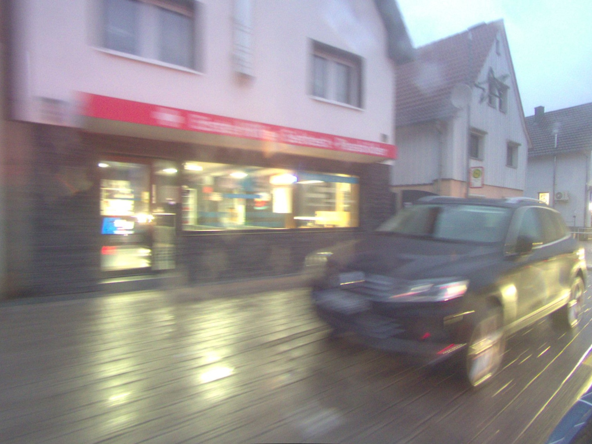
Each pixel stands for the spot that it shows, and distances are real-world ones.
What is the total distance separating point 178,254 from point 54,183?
7.49 feet

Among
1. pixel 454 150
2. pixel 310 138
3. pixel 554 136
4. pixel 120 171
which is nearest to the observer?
pixel 120 171

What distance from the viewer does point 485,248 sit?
364cm

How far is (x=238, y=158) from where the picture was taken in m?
7.50

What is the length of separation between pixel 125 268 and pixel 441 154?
12.1 meters

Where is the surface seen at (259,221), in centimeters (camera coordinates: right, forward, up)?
(-77, 787, 0)

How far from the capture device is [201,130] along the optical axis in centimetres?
611

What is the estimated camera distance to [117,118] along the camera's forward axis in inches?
209

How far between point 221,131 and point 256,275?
2956 millimetres

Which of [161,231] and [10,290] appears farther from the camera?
[161,231]

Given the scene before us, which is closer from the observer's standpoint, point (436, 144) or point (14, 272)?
point (14, 272)

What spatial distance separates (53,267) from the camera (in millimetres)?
5771

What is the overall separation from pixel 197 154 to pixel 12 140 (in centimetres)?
282

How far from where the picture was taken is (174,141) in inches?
267

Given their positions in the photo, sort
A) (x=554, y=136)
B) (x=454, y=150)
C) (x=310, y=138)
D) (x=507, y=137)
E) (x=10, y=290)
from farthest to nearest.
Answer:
(x=554, y=136), (x=507, y=137), (x=454, y=150), (x=310, y=138), (x=10, y=290)

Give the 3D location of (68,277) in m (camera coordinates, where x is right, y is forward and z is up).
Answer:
(-3.66, 5.91, -0.86)

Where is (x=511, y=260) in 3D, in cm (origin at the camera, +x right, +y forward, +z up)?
(201, 343, -34)

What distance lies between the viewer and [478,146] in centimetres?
1569

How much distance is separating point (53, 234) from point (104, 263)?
2.86 ft

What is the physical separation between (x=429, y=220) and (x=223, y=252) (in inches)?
153

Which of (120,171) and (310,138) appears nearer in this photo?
(120,171)

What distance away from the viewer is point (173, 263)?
7.16 meters

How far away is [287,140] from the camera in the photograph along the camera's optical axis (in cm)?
702
